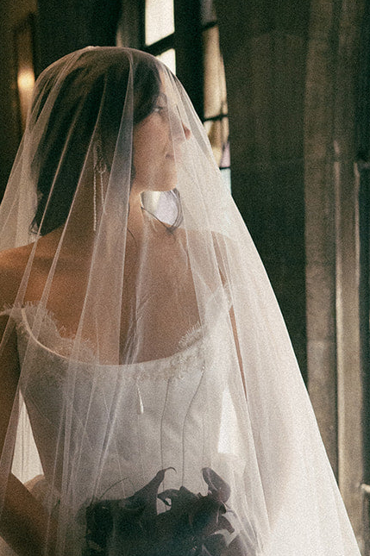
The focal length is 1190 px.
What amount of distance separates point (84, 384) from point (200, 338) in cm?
19

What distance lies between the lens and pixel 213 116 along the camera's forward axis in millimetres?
4507

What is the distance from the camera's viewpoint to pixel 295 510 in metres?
1.86

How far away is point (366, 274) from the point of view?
332cm

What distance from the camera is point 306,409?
6.33 feet

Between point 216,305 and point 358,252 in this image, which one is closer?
point 216,305

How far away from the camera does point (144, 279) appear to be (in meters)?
1.80

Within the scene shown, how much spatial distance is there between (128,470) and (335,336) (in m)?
1.71

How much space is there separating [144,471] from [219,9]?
2.43 metres

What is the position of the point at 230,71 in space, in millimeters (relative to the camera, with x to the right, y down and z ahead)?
(140, -638, 3826)

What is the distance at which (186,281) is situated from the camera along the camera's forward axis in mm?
1838

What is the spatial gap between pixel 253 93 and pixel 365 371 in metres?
0.91

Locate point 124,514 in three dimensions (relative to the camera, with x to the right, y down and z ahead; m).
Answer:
(-0.09, 0.33, 1.67)

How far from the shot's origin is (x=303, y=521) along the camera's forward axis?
1.86m

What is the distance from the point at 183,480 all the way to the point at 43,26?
5409mm

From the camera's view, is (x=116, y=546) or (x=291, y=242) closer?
(x=116, y=546)

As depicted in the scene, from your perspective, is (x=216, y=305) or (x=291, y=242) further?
(x=291, y=242)

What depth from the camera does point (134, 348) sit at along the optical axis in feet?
5.85

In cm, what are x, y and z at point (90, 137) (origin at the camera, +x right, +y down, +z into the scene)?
(-14, -21, 183)

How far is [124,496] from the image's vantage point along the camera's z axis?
1739 mm

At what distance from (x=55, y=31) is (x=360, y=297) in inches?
145
